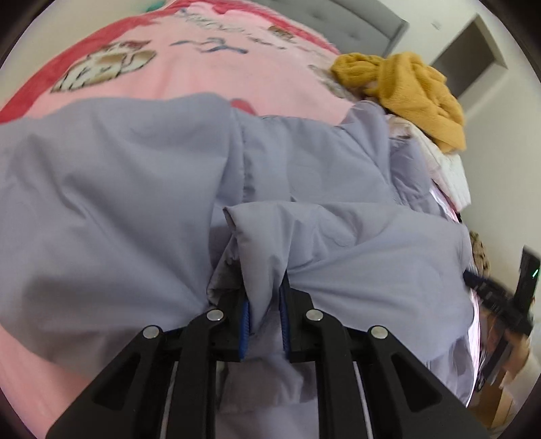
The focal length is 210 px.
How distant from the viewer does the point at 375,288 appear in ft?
0.42

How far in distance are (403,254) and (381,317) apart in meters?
0.06

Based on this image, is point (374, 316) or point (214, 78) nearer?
point (374, 316)

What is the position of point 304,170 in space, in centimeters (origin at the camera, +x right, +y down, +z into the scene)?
(3.4, -5.4, 19.1)

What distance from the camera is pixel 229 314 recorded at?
0.260ft

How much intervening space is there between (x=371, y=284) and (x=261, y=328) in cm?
8.4

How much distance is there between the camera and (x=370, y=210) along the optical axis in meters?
0.15

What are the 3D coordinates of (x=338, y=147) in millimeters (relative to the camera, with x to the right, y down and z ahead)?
(78, -89, 209)

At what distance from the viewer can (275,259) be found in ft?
0.34

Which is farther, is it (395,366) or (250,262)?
(250,262)

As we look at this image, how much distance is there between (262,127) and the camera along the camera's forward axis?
166 millimetres

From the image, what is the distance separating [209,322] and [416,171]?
0.33 meters

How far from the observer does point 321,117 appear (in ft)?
1.01

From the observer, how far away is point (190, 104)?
9.9 centimetres

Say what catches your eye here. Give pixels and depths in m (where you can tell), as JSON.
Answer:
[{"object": "lavender padded jacket", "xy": [118, 202]}, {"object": "pink blanket", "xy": [220, 74], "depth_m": 0.251}, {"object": "grey headboard", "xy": [355, 20]}]

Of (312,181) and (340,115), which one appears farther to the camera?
(340,115)

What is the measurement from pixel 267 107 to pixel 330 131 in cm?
9.7

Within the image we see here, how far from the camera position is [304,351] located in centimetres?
6.3
